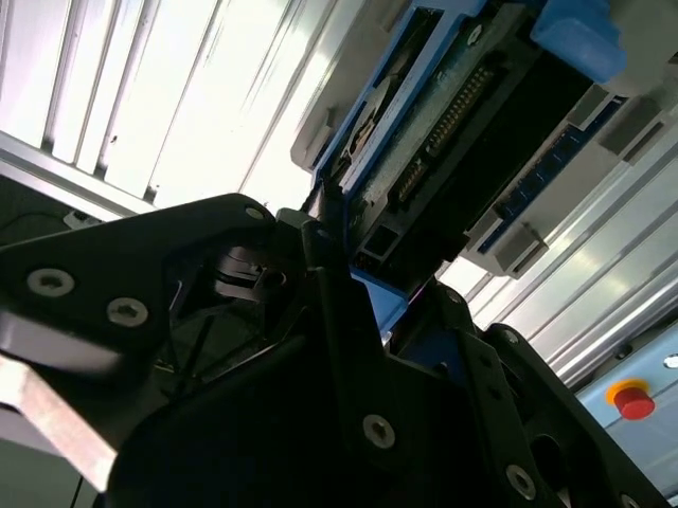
(1) I need to know if the surface at column 288, row 110 is closer than 69 centimetres to the camera.
Solution: Yep.
(2) the depth at the surface at column 287, row 473 (centimetres)?
Solution: 6
(3) What's the camera's distance to the surface at column 274, row 131 (centimetres)?
Solution: 31
(4) The surface at column 243, row 218 to the surface at column 274, row 131, how far (centimetres)?
Solution: 22
